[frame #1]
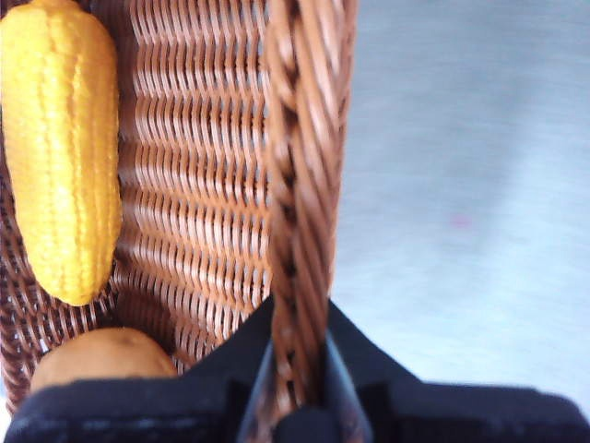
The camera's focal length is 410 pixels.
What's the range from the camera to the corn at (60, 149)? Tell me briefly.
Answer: Looks like 7.1 in.
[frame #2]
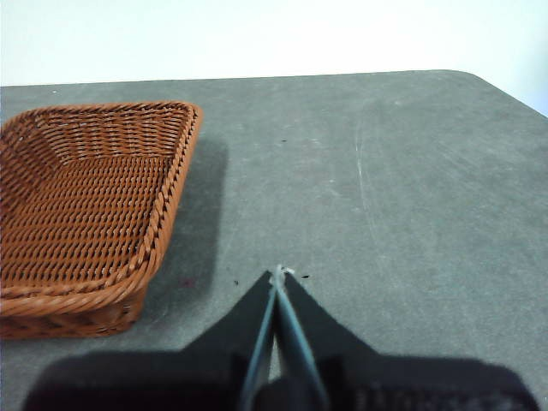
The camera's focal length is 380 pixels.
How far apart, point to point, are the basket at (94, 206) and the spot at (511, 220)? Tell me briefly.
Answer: 14.8 in or so.
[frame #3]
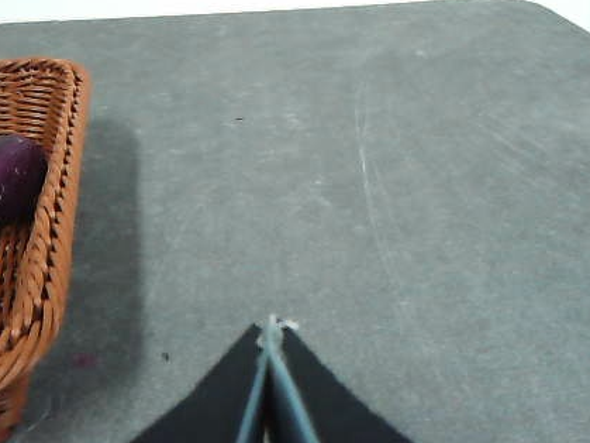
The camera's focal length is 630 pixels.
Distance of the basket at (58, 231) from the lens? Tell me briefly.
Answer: Roughly 10.1 in from the viewpoint.
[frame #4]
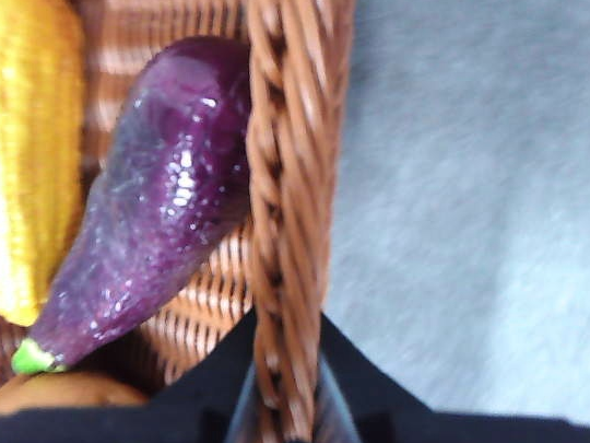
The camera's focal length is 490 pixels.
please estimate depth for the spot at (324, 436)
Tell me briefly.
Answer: It's 3.4 in away.
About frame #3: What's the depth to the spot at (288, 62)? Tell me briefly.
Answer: The depth is 23.1 in.
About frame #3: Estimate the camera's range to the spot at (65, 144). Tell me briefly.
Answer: About 12.6 in from the camera.
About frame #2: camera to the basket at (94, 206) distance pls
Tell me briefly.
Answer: Depth: 13.7 in.
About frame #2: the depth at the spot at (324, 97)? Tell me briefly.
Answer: I'd estimate 24.5 in.
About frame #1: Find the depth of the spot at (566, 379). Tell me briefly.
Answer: Roughly 11.4 in from the viewpoint.
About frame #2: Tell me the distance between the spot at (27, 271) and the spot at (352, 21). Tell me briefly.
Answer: Approximately 24.0 in.
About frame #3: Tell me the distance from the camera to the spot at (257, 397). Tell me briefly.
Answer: The camera is 3.9 in from the spot at (257, 397).
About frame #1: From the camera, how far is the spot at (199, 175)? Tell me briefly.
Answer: 7.3 in or so.
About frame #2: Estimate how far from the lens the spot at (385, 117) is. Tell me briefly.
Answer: Roughly 21.6 in.
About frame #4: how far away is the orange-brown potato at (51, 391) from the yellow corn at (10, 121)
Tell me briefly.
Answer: About 3.7 in.
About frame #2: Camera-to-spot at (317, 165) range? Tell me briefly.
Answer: The camera is 17.2 in from the spot at (317, 165).
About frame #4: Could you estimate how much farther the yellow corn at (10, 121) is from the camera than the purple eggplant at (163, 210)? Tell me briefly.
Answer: About 1.6 in further away.
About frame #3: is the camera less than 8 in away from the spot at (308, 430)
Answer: yes
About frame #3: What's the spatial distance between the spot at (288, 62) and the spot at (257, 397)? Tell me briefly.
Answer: roughly 20.4 in
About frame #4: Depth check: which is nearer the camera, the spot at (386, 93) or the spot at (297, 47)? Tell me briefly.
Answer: Closer: the spot at (297, 47)
